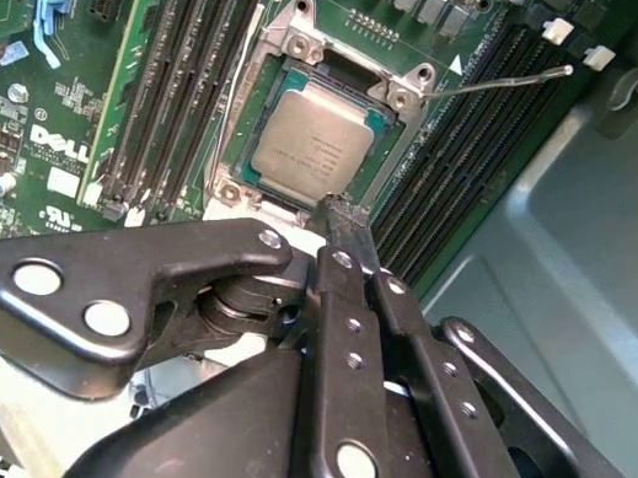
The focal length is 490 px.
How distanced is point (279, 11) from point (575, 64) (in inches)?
4.81

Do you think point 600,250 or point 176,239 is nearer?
point 176,239

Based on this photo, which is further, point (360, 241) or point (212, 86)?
point (212, 86)

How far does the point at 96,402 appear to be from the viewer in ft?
0.221

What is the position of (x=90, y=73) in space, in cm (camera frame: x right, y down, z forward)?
(-9.5, -6.9, 20.0)

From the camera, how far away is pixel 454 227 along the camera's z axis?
23.7 centimetres

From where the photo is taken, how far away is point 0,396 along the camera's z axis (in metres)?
0.067

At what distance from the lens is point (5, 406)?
0.066 m

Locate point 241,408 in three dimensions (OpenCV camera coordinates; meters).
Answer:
(-0.011, 0.025, 0.069)

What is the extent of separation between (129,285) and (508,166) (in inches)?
7.61

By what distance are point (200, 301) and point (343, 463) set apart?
58mm

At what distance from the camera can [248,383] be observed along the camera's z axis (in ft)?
0.244

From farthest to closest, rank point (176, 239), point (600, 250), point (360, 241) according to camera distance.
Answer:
point (600, 250) → point (360, 241) → point (176, 239)

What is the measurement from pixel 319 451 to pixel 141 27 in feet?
0.547

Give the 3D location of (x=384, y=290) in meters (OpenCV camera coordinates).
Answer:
(0.016, 0.013, 0.123)

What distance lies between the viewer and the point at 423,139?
21.8 centimetres

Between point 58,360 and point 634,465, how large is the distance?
0.460 ft

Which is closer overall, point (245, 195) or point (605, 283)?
point (605, 283)

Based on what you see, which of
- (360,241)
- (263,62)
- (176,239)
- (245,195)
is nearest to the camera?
(176,239)

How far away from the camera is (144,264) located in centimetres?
8.3

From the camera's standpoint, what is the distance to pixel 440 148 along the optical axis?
0.219m

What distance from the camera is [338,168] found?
0.215 metres

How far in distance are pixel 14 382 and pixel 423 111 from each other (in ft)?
0.606
